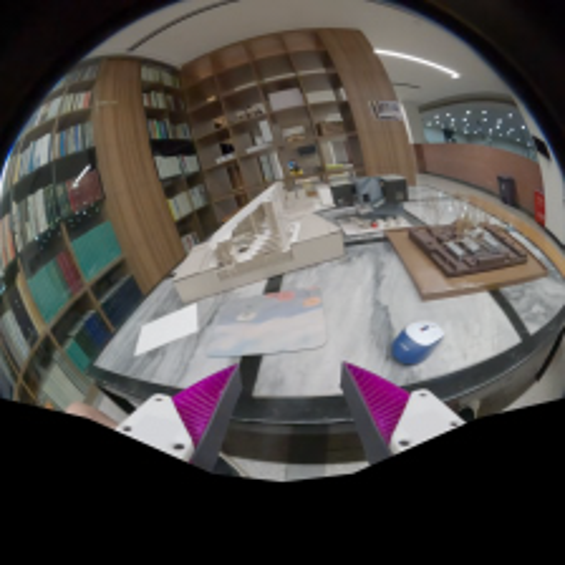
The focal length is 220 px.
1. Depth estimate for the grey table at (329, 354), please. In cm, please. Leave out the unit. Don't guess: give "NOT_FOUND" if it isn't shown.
36.8
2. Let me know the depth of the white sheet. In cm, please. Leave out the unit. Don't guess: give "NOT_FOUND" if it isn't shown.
54.8
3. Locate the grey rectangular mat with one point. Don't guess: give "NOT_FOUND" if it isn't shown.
(266, 321)
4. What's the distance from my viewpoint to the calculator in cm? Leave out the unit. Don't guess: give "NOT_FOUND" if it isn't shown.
NOT_FOUND
